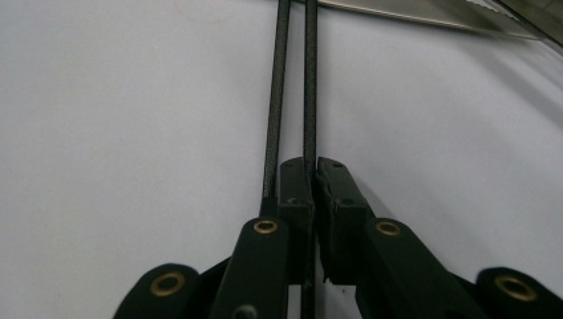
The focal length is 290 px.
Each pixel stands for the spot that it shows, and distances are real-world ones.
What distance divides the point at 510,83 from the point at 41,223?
19.3 cm

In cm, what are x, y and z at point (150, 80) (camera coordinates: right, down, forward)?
(-5.7, -3.4, 12.5)

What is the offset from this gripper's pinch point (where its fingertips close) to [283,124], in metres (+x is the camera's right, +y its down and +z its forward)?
(-0.008, -0.020, 0.002)

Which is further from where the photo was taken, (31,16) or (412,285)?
(31,16)

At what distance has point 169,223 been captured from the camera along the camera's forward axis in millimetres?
106

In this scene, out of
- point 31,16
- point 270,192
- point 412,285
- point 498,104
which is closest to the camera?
point 412,285

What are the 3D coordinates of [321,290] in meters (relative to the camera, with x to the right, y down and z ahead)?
(0.011, 0.037, 0.081)

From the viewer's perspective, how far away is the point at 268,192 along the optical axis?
9.8 cm

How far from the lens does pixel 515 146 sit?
0.109 meters

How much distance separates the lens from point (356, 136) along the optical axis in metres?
0.113

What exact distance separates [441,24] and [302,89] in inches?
2.68

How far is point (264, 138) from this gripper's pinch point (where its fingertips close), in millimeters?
21

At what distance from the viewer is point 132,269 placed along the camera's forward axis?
0.102 meters

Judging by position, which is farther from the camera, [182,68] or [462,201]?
[182,68]

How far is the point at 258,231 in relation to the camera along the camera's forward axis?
0.220ft

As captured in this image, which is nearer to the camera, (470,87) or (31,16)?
(470,87)

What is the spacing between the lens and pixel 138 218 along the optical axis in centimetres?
10.7

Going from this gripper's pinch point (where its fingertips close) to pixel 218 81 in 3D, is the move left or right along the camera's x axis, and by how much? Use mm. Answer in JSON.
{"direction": "left", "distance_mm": 36}

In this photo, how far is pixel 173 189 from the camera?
11.0 centimetres

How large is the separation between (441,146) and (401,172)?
0.019 m

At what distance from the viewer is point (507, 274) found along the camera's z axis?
56mm

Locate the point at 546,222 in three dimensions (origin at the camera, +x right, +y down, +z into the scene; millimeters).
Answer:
(93, 22, 101)

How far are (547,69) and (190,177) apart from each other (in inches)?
5.99

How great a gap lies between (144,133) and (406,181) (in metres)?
0.105

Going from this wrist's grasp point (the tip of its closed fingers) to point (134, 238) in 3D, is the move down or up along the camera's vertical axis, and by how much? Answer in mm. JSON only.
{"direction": "down", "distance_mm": 22}

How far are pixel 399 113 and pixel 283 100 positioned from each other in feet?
0.154

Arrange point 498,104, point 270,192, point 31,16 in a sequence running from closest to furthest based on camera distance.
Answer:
point 270,192
point 498,104
point 31,16
